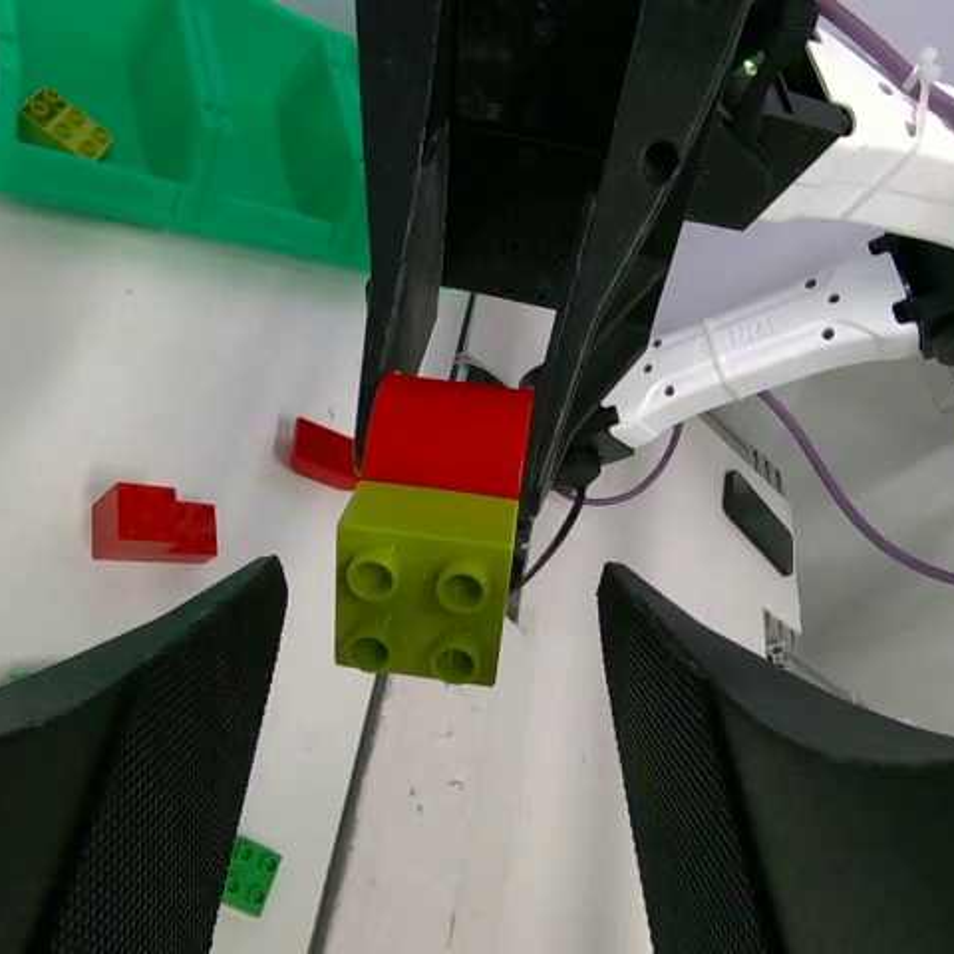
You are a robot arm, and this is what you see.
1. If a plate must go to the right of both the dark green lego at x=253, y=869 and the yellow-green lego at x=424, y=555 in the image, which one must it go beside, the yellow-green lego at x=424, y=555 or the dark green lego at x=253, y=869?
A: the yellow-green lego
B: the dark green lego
A
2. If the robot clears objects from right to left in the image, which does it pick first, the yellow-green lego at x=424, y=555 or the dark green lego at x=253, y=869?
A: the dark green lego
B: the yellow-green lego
B
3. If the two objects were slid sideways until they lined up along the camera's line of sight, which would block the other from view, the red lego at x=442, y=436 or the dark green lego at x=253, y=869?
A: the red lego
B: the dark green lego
A
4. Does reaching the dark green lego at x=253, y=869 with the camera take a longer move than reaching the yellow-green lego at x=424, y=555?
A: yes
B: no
A
